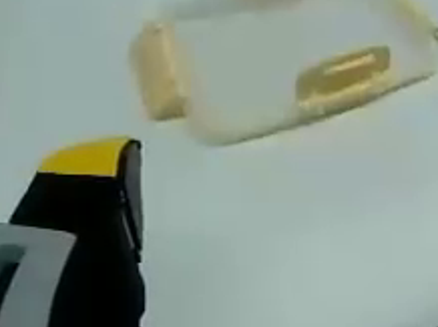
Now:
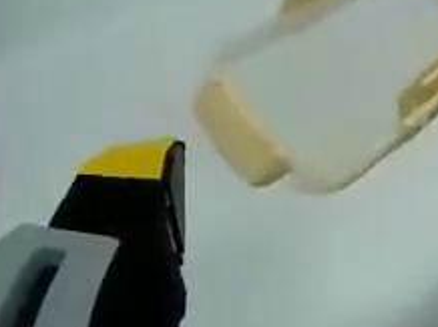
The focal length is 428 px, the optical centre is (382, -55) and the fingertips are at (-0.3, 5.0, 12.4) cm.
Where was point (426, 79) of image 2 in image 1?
[330, 70]
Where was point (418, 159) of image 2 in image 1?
[313, 143]
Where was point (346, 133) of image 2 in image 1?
[250, 101]
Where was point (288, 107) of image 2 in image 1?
[209, 66]
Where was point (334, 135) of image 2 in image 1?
[239, 100]
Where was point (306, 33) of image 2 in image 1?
[255, 13]
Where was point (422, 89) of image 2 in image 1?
[325, 78]
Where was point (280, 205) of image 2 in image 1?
[168, 141]
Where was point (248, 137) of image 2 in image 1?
[163, 78]
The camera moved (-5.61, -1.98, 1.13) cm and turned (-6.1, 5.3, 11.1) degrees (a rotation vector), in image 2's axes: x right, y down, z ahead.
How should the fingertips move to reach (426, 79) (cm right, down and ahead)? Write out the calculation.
Same point in image 1: (330, 70)
Lens distortion: small
Corrected for the turn = (330, 70) rotated by (6.1, -5.3, -11.1) degrees = (312, 35)
Disparity in x = 312 - 426 = -114 px
Pixels from centre = 312 - 382 = -70 px
Depth = (focal length * move right - pixels from centre * move ahead) / disparity = (428 * (-5.61) - (-70) * 1.13) / (-114) = (-2401.08 - (-79.1)) / (-114) = -2321.98 / (-114) = 20.4 cm
Right of the camera: about 2.2 cm
Down from the camera: about 6.7 cm
Offset = (right, down, depth) - fingertips = (2.2, 6.7, 20.4) - (-0.3, 5.0, 12.4) = (2.5, 1.7, 8.0) cm
Would the fingertips close on that exact spot? no
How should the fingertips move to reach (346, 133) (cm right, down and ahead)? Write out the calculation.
Same point in image 1: (250, 101)
Lens distortion: large, but it mostly cancels out here
Corrected for the turn = (250, 101) rotated by (6.1, -5.3, -11.1) degrees = (240, 81)
Disparity in x = 240 - 346 = -106 px
Pixels from centre = 240 - 382 = -142 px
Depth = (focal length * move right - pixels from centre * move ahead) / disparity = (428 * (-5.61) - (-142) * 1.13) / (-106) = (-2401.08 - (-160.46)) / (-106) = -2240.62 / (-106) = 21.1 cm
Right of the camera: about -1.9 cm
Down from the camera: about 10.0 cm
Offset = (right, down, depth) - fingertips = (-1.9, 10.0, 21.1) - (-0.3, 5.0, 12.4) = (-1.6, 5.0, 8.7) cm
Would the fingertips close on that exact spot? no
